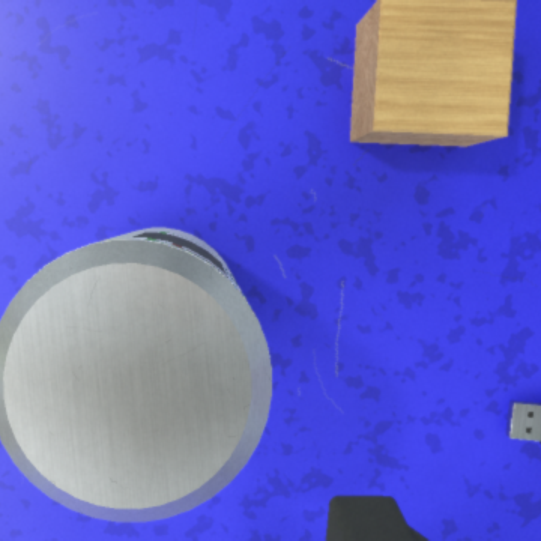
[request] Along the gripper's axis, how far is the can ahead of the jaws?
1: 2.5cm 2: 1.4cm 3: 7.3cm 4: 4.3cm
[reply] 4
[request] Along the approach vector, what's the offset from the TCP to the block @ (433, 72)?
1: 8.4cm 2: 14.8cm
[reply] 2
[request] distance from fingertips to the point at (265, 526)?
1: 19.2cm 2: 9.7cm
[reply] 1
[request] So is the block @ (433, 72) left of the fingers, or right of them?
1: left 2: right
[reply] 2
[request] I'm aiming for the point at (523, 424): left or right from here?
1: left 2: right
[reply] 2
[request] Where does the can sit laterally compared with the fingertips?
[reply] Right: 0.7cm.
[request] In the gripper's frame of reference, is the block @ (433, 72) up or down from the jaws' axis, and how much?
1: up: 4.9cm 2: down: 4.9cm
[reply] 1
